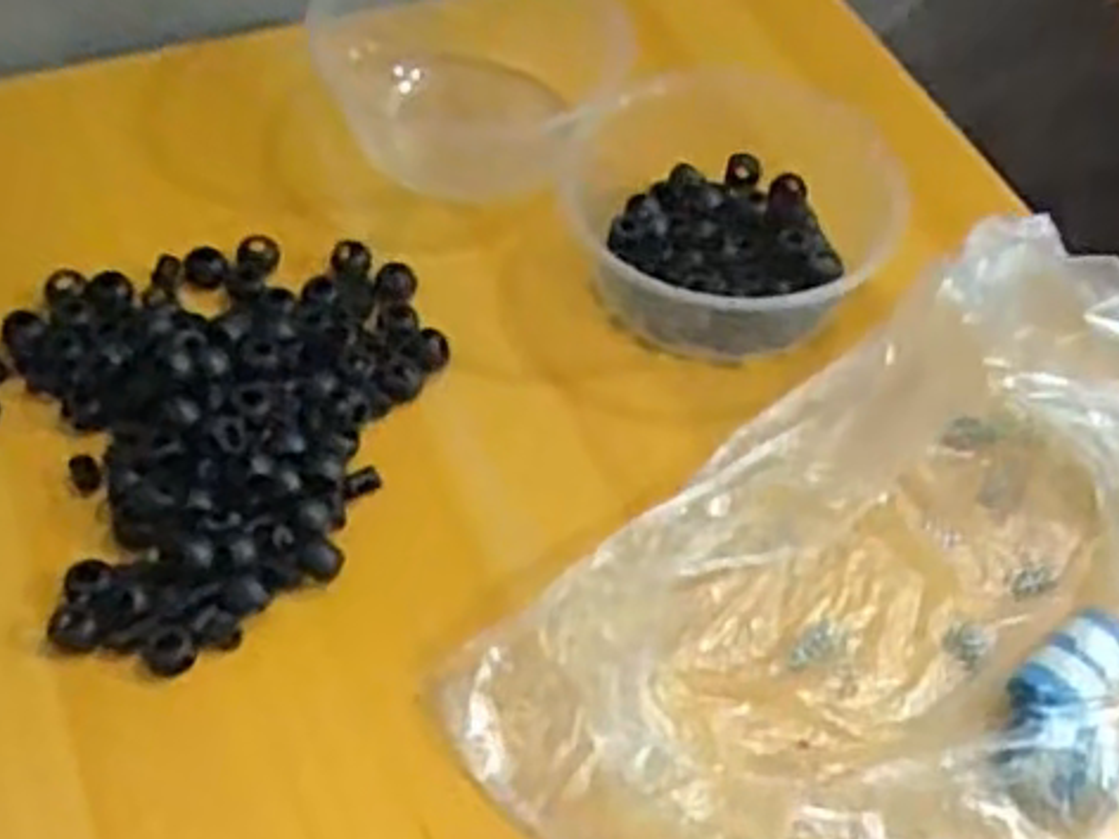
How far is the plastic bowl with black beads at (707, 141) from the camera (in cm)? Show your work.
Endpoints: (558, 190), (909, 190)
Actual size ≈ 15.6 cm
Apparent size = 909 − 558 = 351 px
Focal length ≈ 1320 px
Depth = focal length × actual size ÷ apparent size = 1320 × 15.6 ÷ 351 = 58.7 cm
